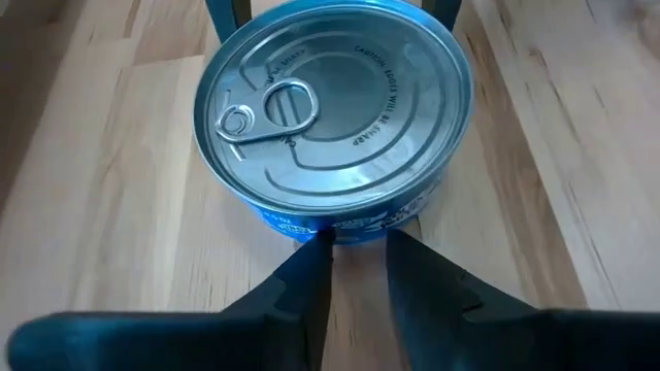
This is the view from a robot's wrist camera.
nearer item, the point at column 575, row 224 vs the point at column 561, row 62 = The point at column 575, row 224
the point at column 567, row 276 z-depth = 10 cm
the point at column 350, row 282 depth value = 11 cm
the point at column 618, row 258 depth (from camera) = 10 cm
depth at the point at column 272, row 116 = 10 cm
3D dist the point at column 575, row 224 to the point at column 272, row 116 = 10 cm
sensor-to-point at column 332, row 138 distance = 9 cm
